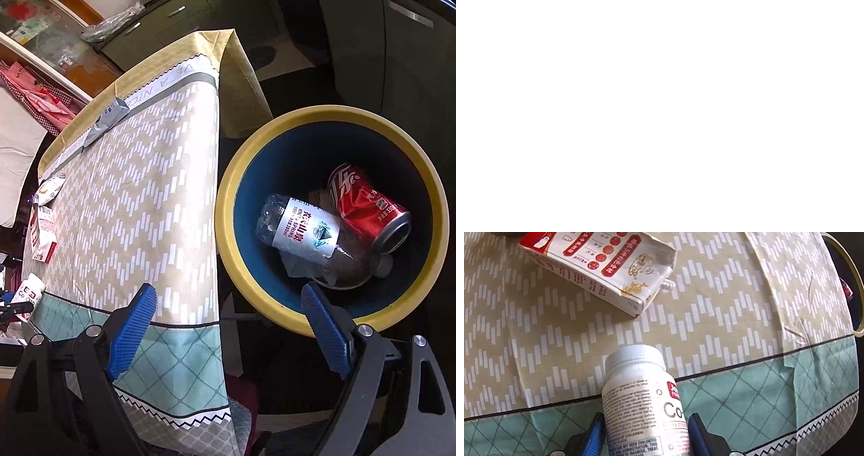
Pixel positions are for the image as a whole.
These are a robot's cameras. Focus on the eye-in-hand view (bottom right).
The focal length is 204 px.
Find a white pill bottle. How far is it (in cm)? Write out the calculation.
Pixel: (634, 383)
Opposite edges: (606, 424), (682, 410)
Size in pixels = √((682 − 606)² + (424 − 410)²) = 77 px
True size ≈ 4.1 cm
Distance = focal length × true size ÷ size in pixels = 204 × 4.1 ÷ 77 = 10.9 cm
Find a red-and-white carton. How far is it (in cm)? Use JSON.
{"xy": [595, 258], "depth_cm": 11.9}
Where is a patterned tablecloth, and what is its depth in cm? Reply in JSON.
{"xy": [714, 285], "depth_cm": 15.7}
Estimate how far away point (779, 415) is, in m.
0.163
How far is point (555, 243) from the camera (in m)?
0.115
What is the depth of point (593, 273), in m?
0.116
